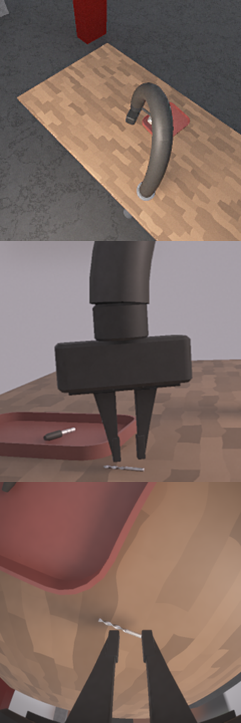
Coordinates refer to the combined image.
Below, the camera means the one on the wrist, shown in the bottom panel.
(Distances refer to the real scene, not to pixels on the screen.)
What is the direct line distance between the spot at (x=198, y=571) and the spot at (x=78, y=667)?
Looks like 203mm.

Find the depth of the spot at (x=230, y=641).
The depth is 148mm.

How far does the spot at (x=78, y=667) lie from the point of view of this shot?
Close to 185mm.

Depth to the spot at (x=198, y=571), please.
The camera is 97mm from the spot at (x=198, y=571).

